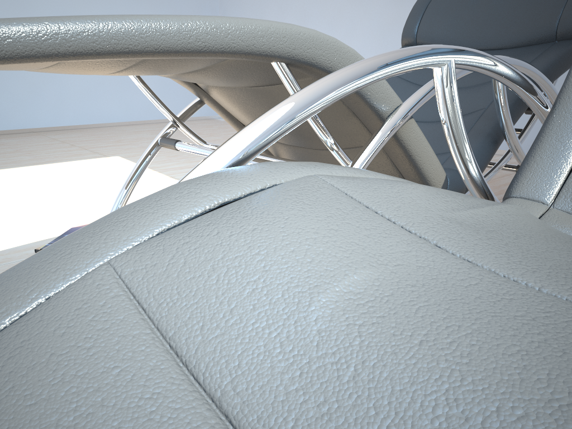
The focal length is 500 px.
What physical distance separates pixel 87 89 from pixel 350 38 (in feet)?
9.22

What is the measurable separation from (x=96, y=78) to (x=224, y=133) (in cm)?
158

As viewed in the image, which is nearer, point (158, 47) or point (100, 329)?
point (100, 329)

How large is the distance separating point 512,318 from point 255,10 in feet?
19.3

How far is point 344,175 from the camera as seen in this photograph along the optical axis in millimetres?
483

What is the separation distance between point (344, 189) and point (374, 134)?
0.62m

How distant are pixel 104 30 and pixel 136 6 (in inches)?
212

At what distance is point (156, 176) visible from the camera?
3.02m

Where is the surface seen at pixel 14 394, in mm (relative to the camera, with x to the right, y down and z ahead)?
(-131, 87, 239)

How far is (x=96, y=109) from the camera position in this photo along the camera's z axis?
539 cm

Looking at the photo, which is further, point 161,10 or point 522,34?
point 161,10

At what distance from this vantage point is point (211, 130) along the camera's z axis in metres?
5.18

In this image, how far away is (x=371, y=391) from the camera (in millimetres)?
217

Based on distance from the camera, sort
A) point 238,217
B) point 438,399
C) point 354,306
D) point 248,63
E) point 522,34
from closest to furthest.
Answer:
point 438,399 → point 354,306 → point 238,217 → point 248,63 → point 522,34

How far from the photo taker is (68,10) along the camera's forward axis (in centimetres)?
500

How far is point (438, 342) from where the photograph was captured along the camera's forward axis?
0.76ft

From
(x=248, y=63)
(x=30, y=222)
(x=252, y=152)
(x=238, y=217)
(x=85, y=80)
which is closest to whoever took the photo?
(x=238, y=217)

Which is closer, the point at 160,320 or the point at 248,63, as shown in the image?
the point at 160,320

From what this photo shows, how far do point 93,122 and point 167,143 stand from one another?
173 inches

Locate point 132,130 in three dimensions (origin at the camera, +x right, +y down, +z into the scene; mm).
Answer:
(-1602, -869, 5156)

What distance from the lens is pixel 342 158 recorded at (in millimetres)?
1027

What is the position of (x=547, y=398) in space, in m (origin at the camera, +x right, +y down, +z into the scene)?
(0.10, 0.07, 0.19)

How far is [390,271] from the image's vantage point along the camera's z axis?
295 mm
